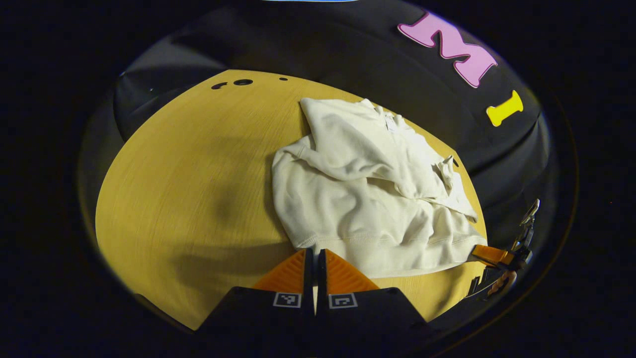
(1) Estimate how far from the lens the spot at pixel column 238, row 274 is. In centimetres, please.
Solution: 12.2 cm
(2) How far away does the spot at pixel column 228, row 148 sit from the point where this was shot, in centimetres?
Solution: 20.7 cm
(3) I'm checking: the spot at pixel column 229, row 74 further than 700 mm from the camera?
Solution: no
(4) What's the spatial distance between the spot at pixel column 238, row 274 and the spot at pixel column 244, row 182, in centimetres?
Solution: 12.5 cm
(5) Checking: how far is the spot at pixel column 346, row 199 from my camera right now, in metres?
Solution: 0.197 m
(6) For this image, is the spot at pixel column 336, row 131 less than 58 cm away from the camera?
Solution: yes
